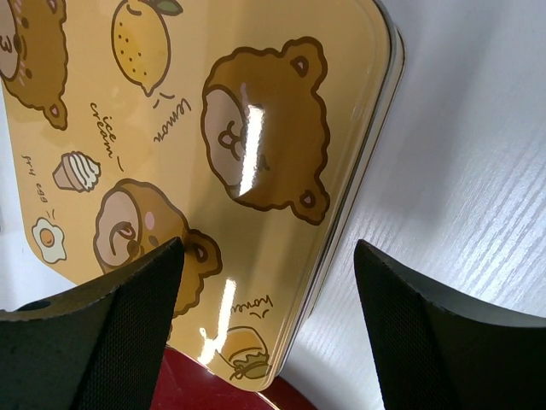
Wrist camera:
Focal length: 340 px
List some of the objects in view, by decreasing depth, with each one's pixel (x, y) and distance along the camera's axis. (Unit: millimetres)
- dark red round object: [182, 383]; 294 mm
- yellow bear print case: [246, 132]; 119 mm

